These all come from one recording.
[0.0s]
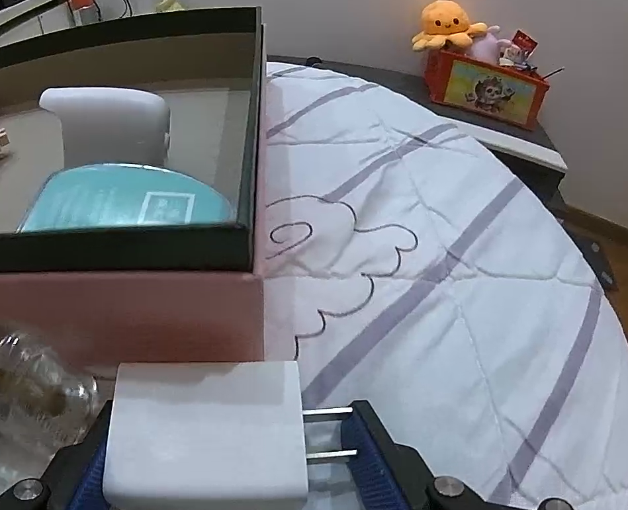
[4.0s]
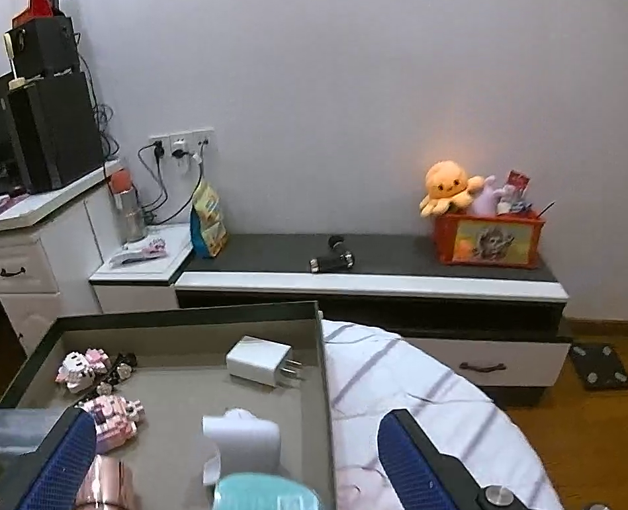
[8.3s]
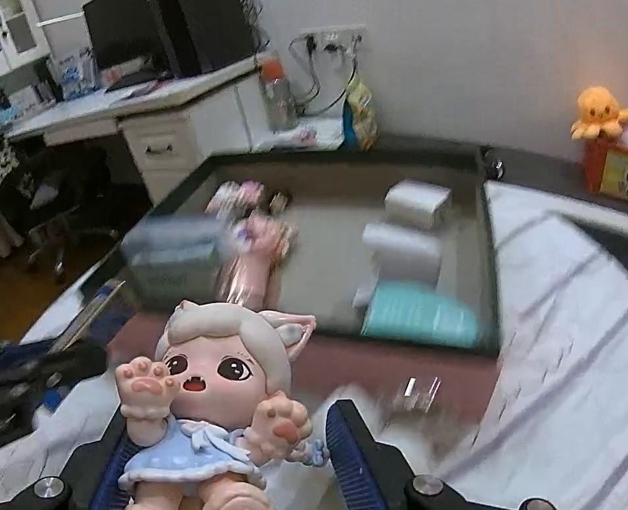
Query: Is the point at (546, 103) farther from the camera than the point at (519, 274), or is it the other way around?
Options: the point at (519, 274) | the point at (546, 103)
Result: the point at (546, 103)
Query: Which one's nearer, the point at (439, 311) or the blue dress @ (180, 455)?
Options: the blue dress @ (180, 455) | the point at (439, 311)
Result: the blue dress @ (180, 455)
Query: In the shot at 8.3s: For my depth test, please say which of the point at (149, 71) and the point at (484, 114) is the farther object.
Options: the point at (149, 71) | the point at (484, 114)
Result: the point at (149, 71)
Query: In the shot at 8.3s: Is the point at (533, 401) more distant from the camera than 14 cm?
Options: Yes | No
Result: Yes
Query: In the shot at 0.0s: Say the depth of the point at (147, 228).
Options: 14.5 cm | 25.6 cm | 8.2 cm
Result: 8.2 cm
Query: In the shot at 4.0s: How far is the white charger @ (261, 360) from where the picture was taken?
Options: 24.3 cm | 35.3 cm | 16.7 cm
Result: 35.3 cm
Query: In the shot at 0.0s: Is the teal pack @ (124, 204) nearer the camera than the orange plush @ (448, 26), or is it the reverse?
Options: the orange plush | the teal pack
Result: the teal pack
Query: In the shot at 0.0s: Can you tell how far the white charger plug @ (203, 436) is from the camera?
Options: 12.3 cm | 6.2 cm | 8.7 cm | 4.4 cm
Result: 8.7 cm
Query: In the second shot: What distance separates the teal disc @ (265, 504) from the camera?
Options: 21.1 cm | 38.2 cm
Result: 21.1 cm
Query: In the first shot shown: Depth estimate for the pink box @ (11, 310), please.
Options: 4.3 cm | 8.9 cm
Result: 8.9 cm
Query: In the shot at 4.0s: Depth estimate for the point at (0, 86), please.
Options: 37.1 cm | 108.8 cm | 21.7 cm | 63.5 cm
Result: 108.8 cm
